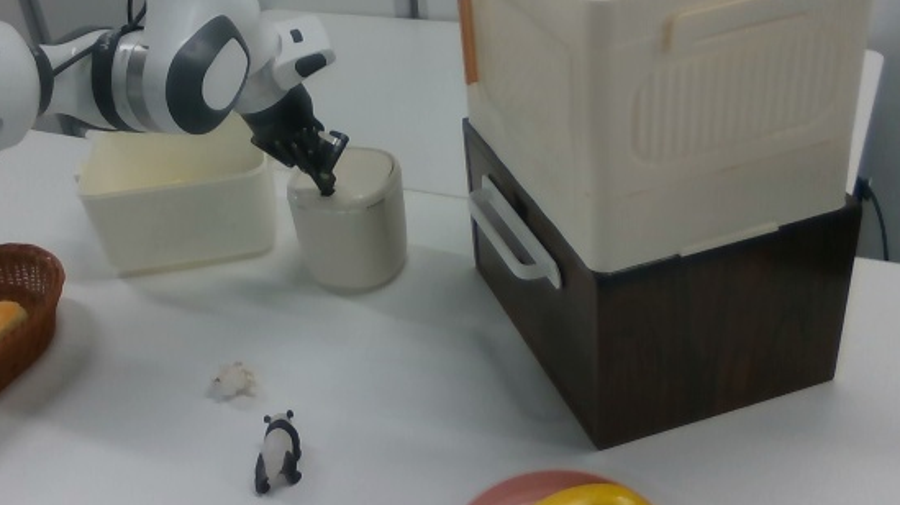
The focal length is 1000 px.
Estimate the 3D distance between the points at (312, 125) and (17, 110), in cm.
40.5
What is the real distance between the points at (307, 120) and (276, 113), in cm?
4.3
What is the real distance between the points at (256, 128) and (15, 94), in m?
0.367
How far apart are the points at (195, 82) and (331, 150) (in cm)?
23.2
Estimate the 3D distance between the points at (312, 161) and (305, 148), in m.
0.023
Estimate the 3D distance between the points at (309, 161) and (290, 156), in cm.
2.4
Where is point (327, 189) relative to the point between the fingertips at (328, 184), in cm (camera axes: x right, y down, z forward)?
-0.1, 0.7, -1.4
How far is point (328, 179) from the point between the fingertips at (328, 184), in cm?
2.7
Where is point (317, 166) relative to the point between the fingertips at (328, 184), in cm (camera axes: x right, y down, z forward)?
-1.0, -1.7, -5.3
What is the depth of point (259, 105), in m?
1.011
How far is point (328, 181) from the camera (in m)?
1.157
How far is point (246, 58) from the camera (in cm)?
93.3
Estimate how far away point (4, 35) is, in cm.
71.2
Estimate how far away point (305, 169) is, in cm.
114.5
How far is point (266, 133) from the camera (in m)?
1.055
